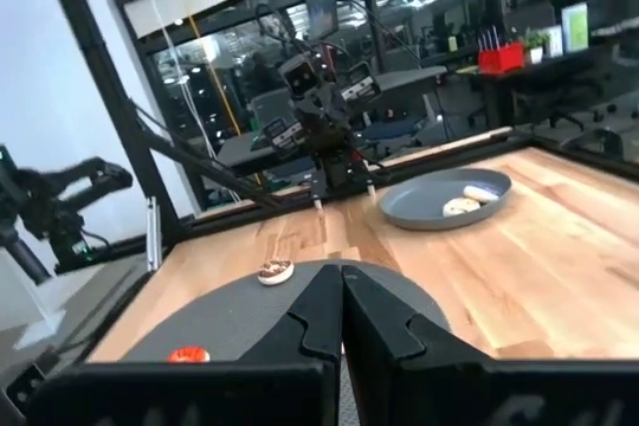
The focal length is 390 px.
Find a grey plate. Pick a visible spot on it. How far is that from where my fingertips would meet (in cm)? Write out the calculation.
Where the fingertips would meet: at (343, 281), depth ≈ 10.9 cm
Grey plate: at (412, 202), depth ≈ 62.2 cm
Ahead = object depth - fingertip depth = 62.2 - 10.9 = 51.3 cm
Right of the fingertips ≈ 16.0 cm
Down from the fingertips ≈ -3.9 cm
Straight-line distance = sqrt(ahead^2 + right^2 + down^2) = sqrt(51.3^2 + 16.0^2 + (-3.9)^2) = 53.9 cm
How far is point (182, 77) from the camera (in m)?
3.683
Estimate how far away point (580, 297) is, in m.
0.331
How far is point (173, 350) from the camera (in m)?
0.429
